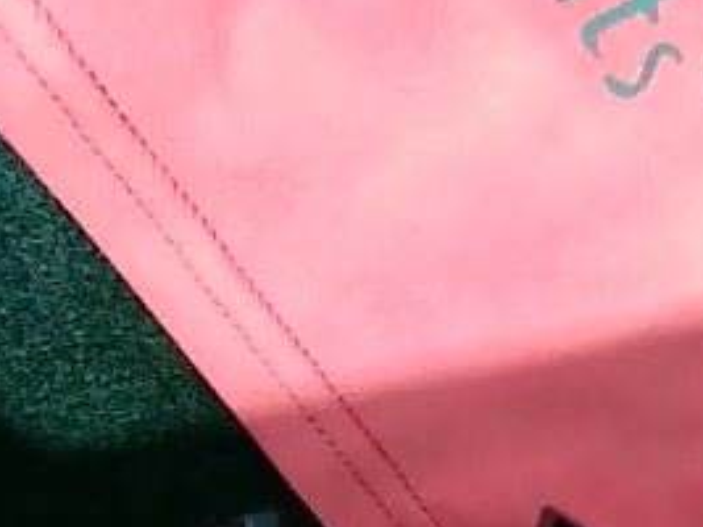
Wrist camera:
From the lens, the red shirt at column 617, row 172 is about 19.2 cm away.
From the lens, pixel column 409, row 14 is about 18.4 cm away.
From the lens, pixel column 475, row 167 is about 19.0 cm away.
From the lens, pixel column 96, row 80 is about 18.5 cm away.
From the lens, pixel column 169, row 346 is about 20.0 cm away.
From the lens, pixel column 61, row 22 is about 18.2 cm away.
